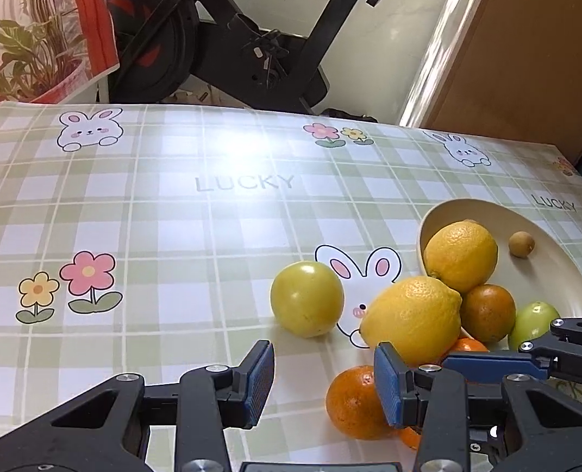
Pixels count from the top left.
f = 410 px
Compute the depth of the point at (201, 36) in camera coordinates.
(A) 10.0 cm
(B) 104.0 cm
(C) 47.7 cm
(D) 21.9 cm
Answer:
(B)
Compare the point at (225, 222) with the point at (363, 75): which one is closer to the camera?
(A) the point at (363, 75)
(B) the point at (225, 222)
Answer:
(B)
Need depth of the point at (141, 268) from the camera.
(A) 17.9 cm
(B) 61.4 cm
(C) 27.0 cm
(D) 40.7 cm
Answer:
(C)
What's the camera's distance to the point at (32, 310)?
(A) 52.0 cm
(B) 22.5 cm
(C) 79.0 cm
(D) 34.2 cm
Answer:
(B)
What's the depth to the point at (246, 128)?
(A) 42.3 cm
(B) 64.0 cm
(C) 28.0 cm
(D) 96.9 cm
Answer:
(A)
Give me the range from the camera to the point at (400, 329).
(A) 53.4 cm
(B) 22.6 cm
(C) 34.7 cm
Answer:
(B)
